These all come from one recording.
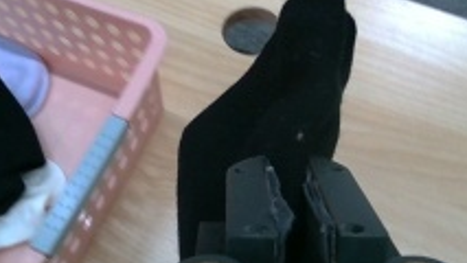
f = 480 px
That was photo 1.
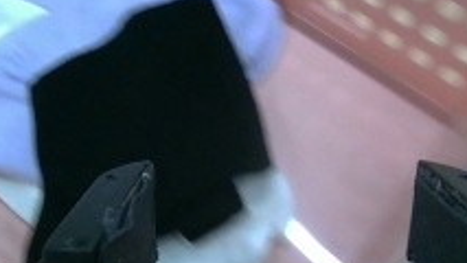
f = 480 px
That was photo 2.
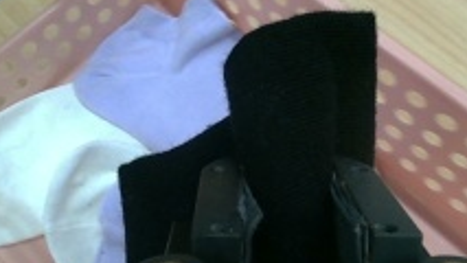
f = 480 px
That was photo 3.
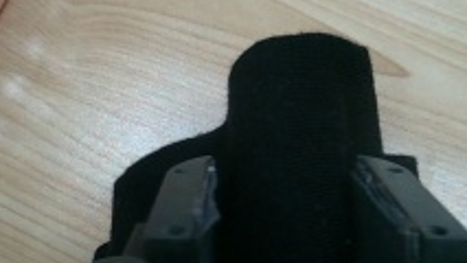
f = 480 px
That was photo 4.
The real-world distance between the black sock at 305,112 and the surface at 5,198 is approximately 9.3 centimetres.
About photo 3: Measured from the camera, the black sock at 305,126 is 9.3 centimetres away.
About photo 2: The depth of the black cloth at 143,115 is 18.8 centimetres.
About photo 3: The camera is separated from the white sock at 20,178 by 25.4 centimetres.
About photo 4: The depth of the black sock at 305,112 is 10.2 centimetres.
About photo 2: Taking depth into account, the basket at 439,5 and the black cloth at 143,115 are 11.9 centimetres apart.
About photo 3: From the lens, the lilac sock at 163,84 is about 26.8 centimetres away.
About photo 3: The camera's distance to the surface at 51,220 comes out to 22.9 centimetres.
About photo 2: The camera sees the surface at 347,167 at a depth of 20.8 centimetres.
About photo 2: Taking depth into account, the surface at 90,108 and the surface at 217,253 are 7.7 centimetres apart.
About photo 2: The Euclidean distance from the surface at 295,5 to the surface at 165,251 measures 13.0 centimetres.
